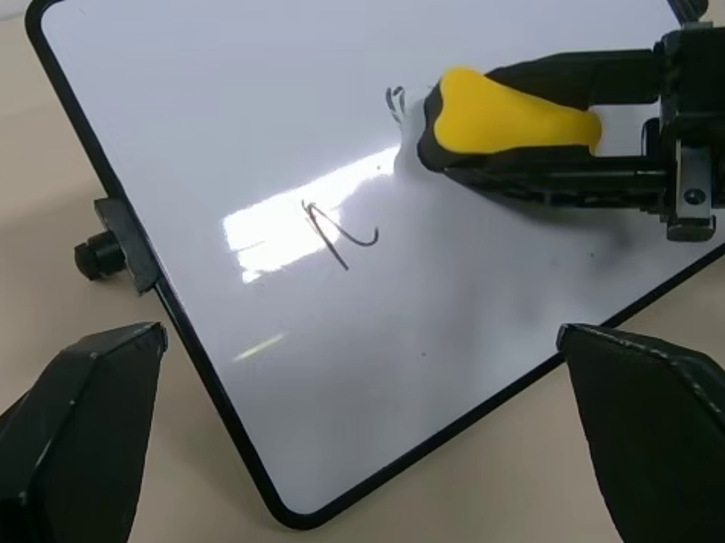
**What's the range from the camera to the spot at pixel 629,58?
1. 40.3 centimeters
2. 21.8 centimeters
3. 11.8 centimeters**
2

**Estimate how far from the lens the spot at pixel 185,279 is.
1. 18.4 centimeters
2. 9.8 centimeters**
1

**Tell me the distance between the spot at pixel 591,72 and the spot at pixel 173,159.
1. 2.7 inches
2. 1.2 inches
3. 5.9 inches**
3

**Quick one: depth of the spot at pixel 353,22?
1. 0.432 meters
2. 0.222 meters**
2

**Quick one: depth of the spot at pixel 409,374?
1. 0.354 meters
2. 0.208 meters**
2

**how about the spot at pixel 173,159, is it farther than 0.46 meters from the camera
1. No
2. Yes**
1

